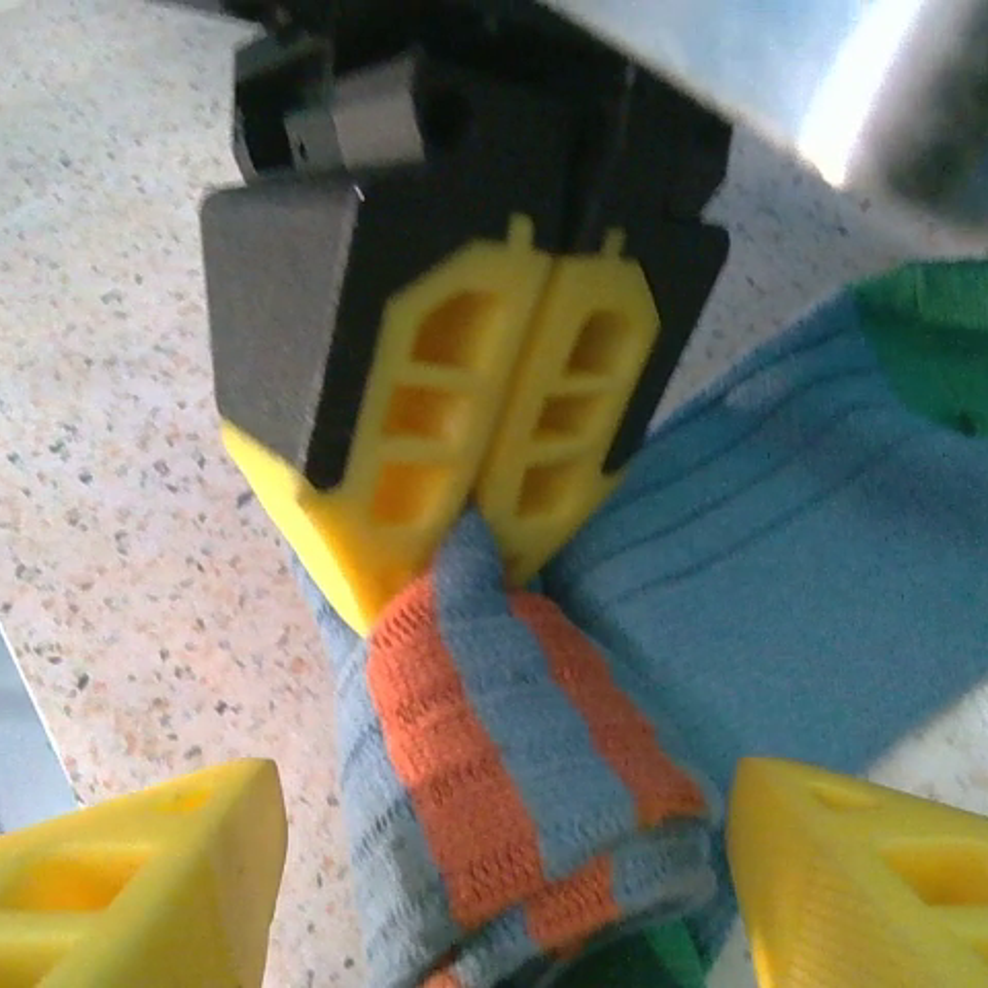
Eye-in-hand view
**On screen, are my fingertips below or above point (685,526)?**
below

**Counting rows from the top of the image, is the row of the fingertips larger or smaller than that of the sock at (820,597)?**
larger

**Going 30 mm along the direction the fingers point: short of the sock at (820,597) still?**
yes

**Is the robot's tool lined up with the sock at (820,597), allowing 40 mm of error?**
no

